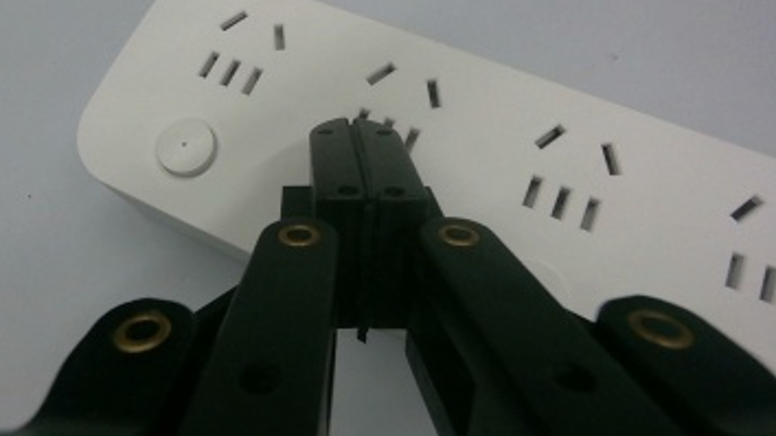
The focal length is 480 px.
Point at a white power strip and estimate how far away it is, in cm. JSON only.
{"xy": [632, 204], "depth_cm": 10.3}
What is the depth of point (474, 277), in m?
0.07
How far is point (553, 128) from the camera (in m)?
0.11
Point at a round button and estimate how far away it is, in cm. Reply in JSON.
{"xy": [185, 145], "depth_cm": 11.4}
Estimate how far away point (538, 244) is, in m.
0.10
